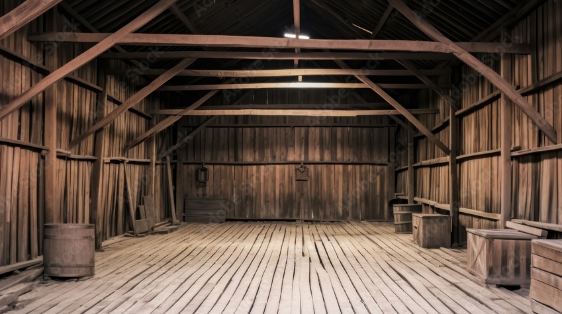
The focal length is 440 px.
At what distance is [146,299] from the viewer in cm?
537

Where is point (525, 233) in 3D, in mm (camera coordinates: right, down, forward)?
(3499, 1090, 6219)

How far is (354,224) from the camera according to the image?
1442 centimetres

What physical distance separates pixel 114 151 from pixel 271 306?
7.09 metres

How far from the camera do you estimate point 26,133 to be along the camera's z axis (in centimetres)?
698

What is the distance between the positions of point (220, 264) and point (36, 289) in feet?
9.06

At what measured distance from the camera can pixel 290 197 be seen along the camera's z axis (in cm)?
1559

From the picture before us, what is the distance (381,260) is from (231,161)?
876 cm

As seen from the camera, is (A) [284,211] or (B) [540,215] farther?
(A) [284,211]

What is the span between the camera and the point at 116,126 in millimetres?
10780

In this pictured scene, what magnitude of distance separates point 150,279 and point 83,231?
114 centimetres

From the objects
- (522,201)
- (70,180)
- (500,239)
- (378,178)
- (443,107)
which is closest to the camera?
(500,239)

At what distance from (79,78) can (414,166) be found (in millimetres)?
9572

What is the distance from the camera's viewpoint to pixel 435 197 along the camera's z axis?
1152 centimetres

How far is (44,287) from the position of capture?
6051 millimetres

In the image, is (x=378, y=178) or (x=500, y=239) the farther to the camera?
(x=378, y=178)

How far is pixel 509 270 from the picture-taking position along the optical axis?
5.72 meters

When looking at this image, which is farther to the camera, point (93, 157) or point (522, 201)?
point (93, 157)

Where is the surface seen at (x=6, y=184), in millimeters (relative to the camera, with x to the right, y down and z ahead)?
(-3824, 380, 6372)

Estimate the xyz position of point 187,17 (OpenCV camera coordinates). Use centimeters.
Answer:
(-195, -291, 936)

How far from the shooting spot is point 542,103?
633cm

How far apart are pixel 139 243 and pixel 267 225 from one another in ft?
17.2

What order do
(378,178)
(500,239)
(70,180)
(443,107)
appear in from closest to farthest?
(500,239), (70,180), (443,107), (378,178)
